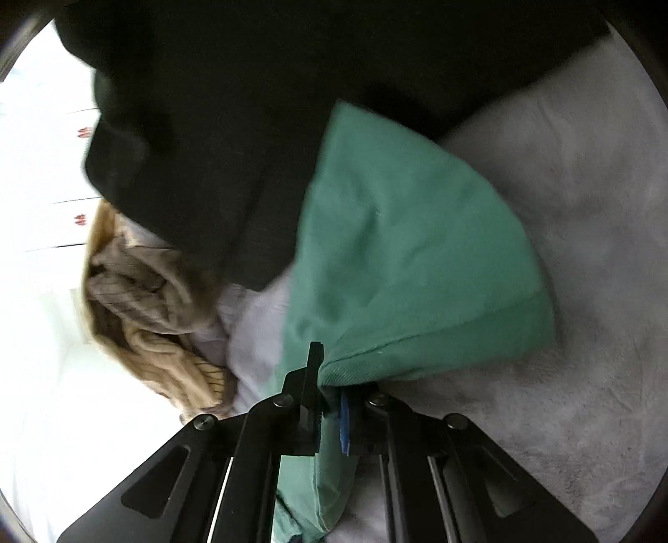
| more remote of the point at (314,159) and the point at (125,272) | point at (125,272) |
| the point at (244,109) or the point at (532,339) farther away | point at (244,109) |
| the point at (314,159) distance from the point at (125,272) (cm) | 34.5 |
| larger camera distance the point at (211,90) or the point at (196,301) | point at (196,301) |
| the point at (212,343) distance to camera (cm) | 46.5 |
